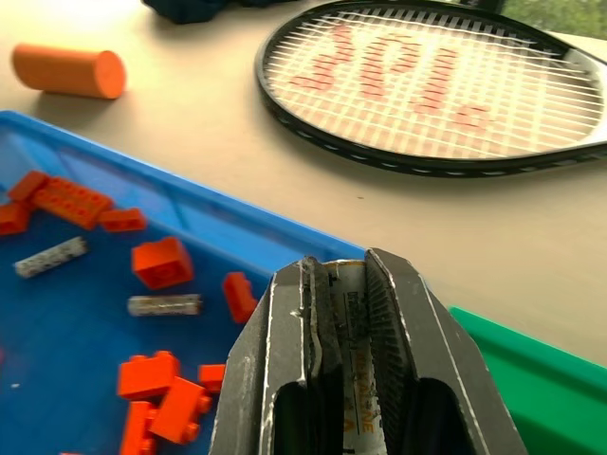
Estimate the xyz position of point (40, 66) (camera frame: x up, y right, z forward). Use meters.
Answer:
(0.159, -0.255, 0.365)

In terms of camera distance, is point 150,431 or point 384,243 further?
point 384,243

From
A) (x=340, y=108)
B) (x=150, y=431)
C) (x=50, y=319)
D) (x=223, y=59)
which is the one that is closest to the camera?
(x=150, y=431)

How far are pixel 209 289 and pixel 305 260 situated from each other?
0.182m

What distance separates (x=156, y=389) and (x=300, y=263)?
0.167 m

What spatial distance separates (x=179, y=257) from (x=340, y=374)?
197 mm

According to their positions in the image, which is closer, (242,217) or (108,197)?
(242,217)

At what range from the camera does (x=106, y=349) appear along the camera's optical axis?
0.777ft

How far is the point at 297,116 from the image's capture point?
330 millimetres

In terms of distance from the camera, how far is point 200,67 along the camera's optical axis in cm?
41.4

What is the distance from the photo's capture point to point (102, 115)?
1.239ft

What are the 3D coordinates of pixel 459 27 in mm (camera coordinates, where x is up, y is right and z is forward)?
(221, 177, 408)

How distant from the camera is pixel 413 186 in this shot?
30.3 cm

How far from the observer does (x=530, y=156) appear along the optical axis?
29.0 cm

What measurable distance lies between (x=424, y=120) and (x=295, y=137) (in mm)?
117

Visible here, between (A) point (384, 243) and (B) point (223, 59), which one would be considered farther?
(B) point (223, 59)

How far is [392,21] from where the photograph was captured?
0.421m

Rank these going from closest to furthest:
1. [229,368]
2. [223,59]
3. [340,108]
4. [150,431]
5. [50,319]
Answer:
[229,368], [150,431], [50,319], [340,108], [223,59]

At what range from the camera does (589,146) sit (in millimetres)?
291

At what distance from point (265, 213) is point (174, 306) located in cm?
8.6

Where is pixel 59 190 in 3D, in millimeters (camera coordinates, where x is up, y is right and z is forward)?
(31, -195, 302)

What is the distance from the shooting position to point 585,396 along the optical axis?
0.494 ft

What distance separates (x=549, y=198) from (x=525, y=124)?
77mm
